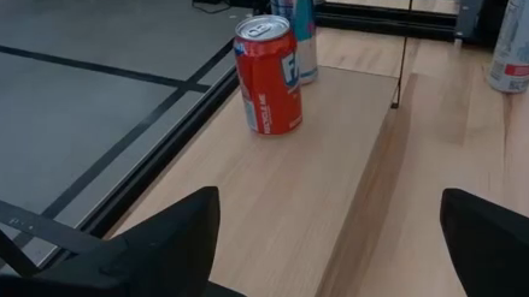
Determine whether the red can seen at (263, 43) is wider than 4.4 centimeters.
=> Yes
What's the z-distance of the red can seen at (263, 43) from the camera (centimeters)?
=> It's roughly 37.3 centimeters from the lens.
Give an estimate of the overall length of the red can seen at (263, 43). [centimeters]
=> About 12.7 centimeters.
